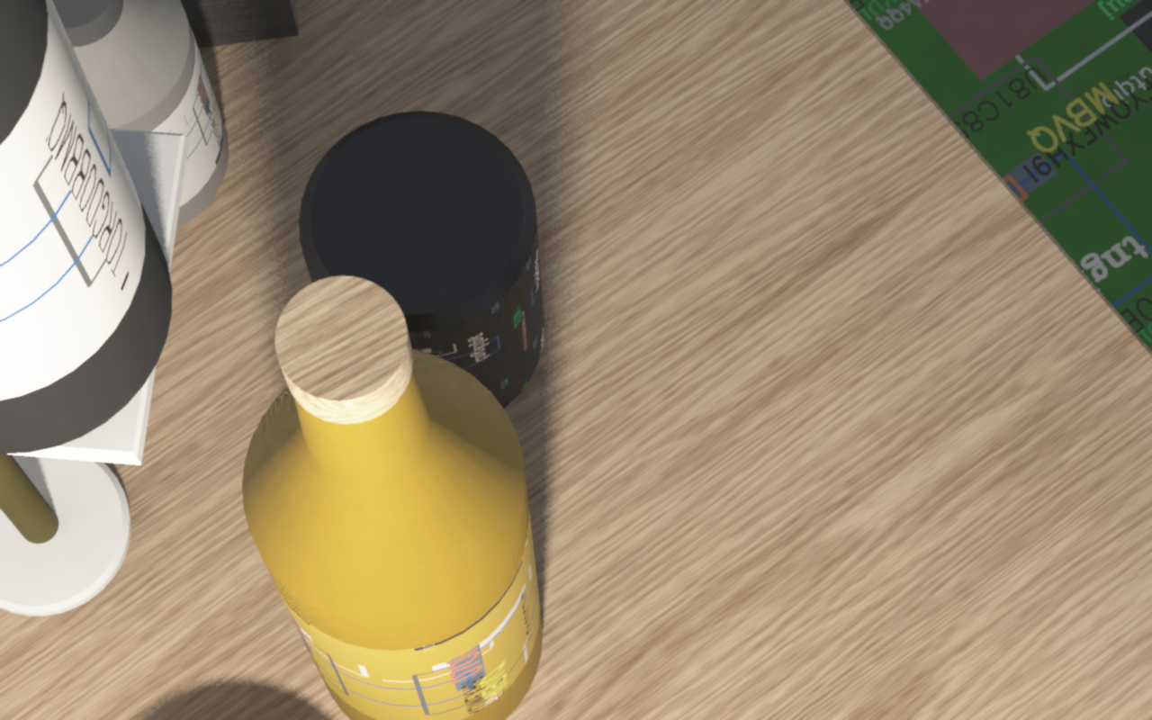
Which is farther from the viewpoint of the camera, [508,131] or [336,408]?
[508,131]

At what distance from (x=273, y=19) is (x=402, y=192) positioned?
0.15m

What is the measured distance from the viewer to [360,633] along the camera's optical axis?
697mm

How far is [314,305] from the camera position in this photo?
58.7 centimetres

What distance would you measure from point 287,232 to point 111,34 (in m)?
0.12

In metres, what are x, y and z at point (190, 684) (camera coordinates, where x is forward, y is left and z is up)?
(0.864, 0.129, -0.108)

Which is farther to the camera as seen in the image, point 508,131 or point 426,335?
point 508,131

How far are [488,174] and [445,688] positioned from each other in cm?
16.0

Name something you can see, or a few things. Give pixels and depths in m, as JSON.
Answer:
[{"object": "can", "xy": [436, 238], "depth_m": 0.797}]

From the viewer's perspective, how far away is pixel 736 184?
3.021ft

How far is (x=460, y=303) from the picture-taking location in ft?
2.59

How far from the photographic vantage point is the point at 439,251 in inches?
31.33

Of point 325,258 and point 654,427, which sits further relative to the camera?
point 654,427

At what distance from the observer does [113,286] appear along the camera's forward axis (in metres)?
0.58

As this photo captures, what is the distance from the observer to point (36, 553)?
2.859ft

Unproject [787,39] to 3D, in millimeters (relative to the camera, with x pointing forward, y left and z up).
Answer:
(939, -77, 117)

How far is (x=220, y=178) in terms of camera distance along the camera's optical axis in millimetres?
919

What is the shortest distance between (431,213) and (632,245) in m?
0.13
